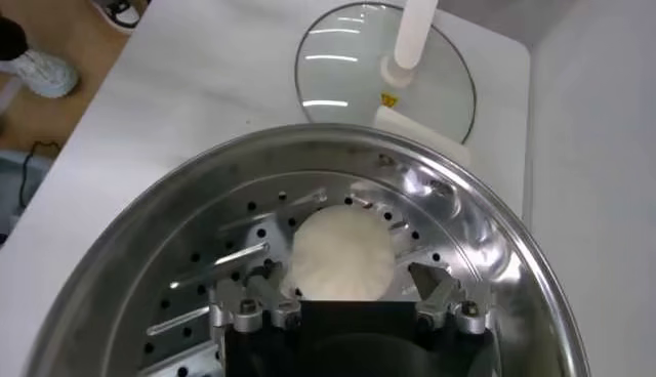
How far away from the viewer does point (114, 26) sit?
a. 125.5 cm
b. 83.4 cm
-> a. 125.5 cm
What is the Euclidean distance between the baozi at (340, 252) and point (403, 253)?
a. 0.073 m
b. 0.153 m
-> a. 0.073 m
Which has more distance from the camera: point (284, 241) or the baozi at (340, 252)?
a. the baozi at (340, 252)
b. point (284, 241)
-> b. point (284, 241)
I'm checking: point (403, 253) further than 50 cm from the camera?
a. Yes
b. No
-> b. No
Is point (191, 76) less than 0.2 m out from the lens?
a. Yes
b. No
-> b. No
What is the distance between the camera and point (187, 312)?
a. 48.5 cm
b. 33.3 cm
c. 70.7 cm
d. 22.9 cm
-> d. 22.9 cm
